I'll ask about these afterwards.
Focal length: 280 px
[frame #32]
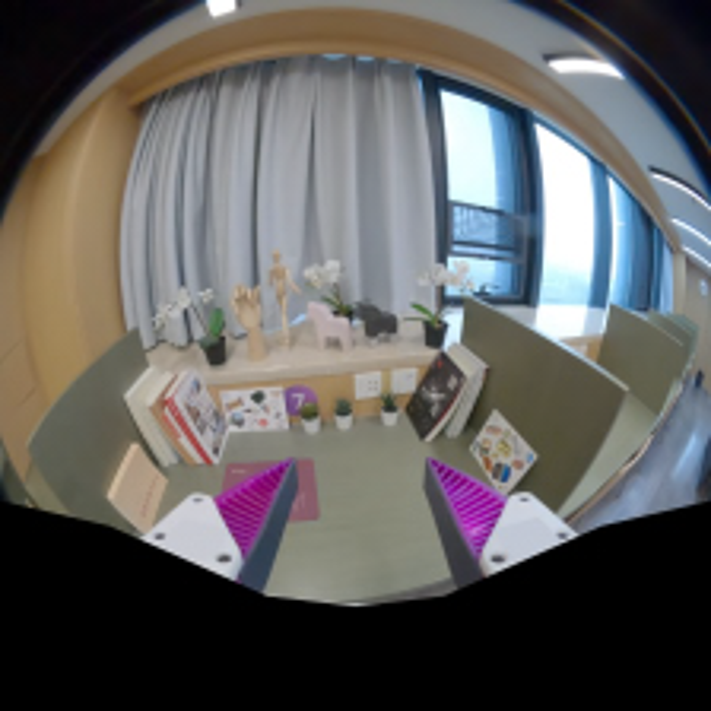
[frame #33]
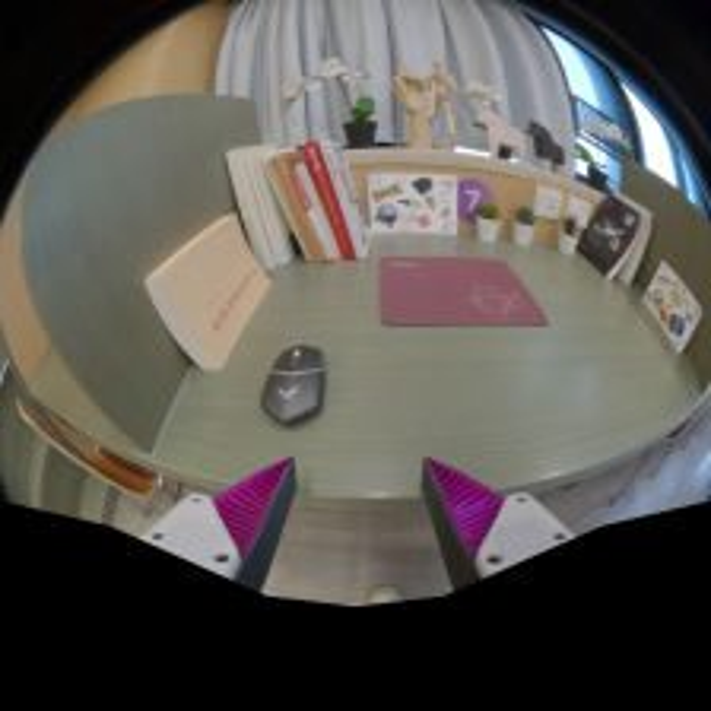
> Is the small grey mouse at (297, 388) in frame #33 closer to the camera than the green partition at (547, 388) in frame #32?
yes
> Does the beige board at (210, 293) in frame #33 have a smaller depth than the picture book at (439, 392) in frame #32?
yes
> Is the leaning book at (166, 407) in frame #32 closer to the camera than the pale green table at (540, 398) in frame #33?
no
